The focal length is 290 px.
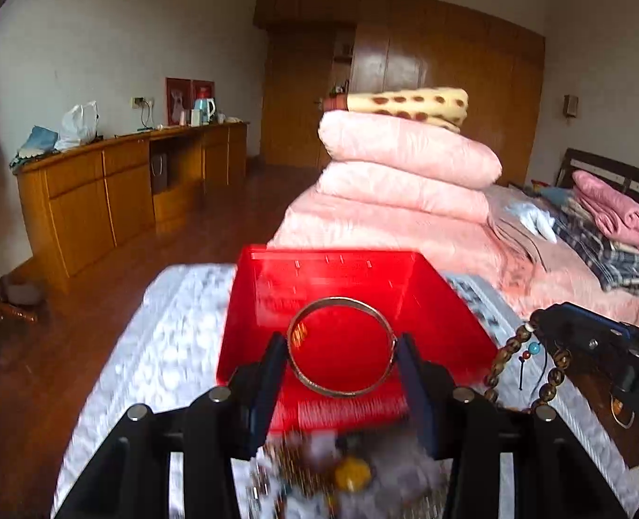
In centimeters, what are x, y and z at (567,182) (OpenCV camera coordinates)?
(223.5, -73.9, 184.5)

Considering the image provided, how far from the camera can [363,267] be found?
409 mm

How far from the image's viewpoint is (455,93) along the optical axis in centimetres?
83.9

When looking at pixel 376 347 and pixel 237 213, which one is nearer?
pixel 376 347

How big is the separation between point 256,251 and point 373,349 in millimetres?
194

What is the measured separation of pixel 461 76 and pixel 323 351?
3.575 metres

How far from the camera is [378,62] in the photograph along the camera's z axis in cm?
274.7

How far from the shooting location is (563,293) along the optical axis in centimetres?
71.5

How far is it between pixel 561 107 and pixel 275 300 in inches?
136.23

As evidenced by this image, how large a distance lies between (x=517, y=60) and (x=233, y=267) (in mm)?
3892

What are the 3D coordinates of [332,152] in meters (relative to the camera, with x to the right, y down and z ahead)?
(0.043, -0.382, 0.982)

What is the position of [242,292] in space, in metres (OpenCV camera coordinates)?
(-0.090, 0.037, 0.326)

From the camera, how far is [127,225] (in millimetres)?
1449

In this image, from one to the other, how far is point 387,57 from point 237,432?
11.947 ft

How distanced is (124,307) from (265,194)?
1808 millimetres

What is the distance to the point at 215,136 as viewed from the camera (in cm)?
218.8

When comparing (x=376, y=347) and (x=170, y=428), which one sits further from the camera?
(x=376, y=347)

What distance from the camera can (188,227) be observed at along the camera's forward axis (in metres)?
1.870

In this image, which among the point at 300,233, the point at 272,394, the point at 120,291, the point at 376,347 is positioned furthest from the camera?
the point at 120,291

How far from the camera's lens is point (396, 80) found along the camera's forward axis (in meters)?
2.808

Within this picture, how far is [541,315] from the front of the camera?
0.405 ft

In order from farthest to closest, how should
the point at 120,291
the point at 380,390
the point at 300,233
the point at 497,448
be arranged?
the point at 120,291 > the point at 300,233 > the point at 380,390 > the point at 497,448

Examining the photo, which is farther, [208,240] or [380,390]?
[208,240]
